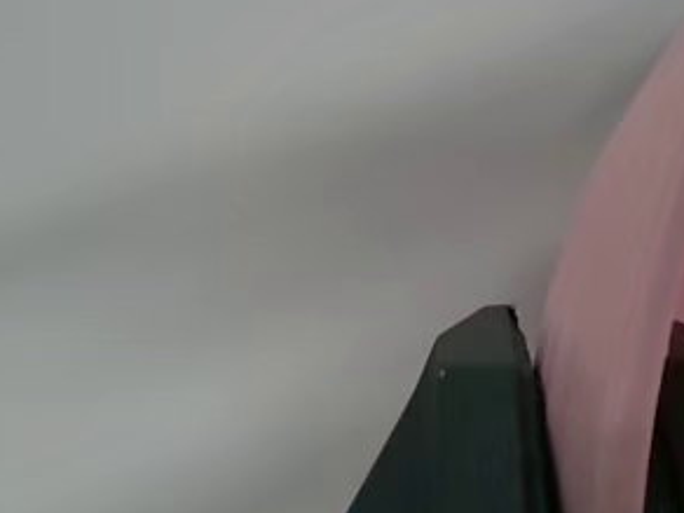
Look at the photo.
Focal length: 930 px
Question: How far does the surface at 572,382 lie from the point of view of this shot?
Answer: Its depth is about 2.7 inches.

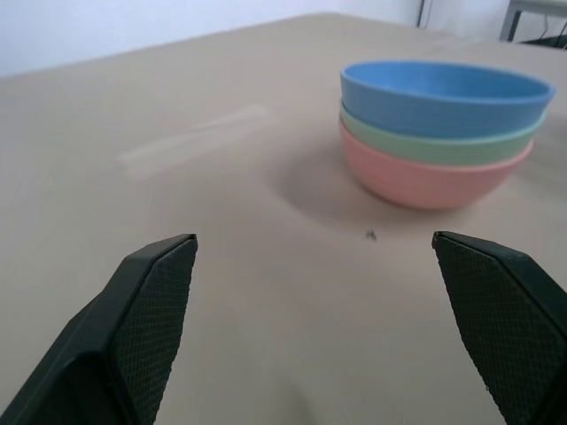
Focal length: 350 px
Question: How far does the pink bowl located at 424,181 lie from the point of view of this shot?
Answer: Its depth is about 8.7 inches.

